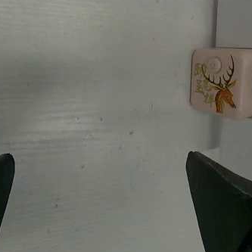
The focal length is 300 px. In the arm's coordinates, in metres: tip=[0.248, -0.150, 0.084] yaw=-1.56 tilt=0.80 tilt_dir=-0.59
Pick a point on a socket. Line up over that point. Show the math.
Socket: at (222, 79)
Going straight down, the gripper lands at: (50, 120)
Error right in the picture ~ 0.134 m
Error up in the picture ~ 0.027 m
Picture right, in the arm's axes = (cos(yaw), sin(yaw)) = (cos(-1.56), sin(-1.56)) = (0.011, -1.000)
Picture up, in the arm's axes = (-sin(yaw), cos(yaw)) = (1.000, 0.011)
Move = error right * picture right + error up * picture up = 0.134 * (0.011, -1.000) + 0.027 * (1.000, 0.011) = (0.028, -0.134) m
New position = tip + move = (0.248, -0.150) + (0.028, -0.134) = (0.276, -0.284) m
Distance to move = sqrt(0.028**2 + (-0.134)**2) = 0.137 m
Lined up before the move (within 0.02 m)? 0.137 >= 0.02, so no
